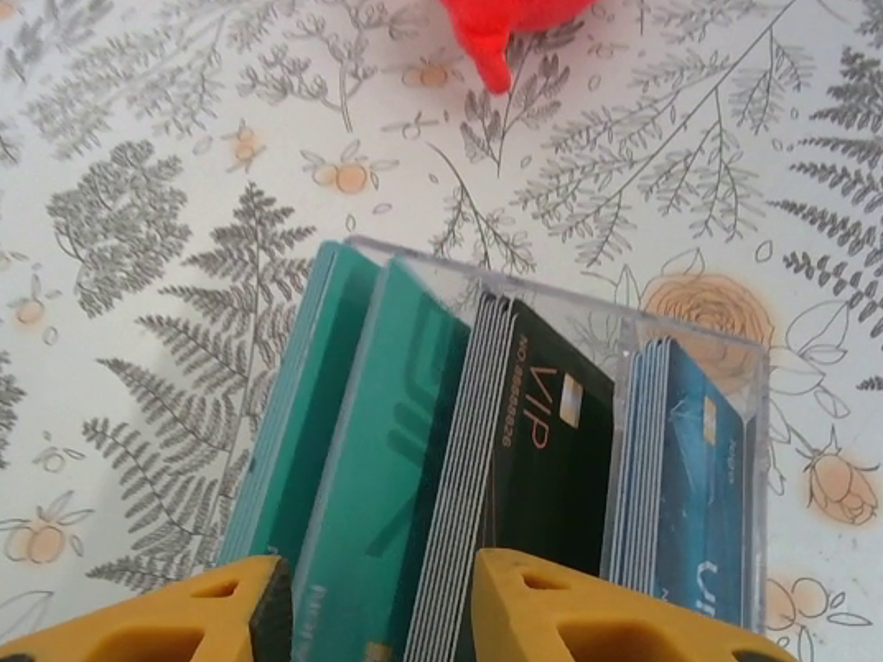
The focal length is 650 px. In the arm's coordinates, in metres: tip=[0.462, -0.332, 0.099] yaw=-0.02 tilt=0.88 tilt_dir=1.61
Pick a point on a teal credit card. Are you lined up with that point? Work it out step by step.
Teal credit card: pixel (280, 484)
Going straight down, the gripper lands at: (394, 599)
Error right in the picture ~ -0.019 m
Error up in the picture ~ 0.019 m
Picture right, in the arm's axes = (cos(yaw), sin(yaw)) = (cos(-0.02), sin(-0.02)) = (1.000, -0.020)
Picture up, in the arm's axes = (-sin(yaw), cos(yaw)) = (0.020, 1.000)
Move = error right * picture right + error up * picture up = -0.019 * (1.000, -0.020) + 0.019 * (0.020, 1.000) = (-0.019, 0.019) m
Target = tip + move = (0.462, -0.332) + (-0.019, 0.019) = (0.443, -0.313) m
Distance to move = sqrt((-0.019)**2 + 0.019**2) = 0.027 m
Lined up (within 0.02 m)? 0.027 >= 0.02, so no
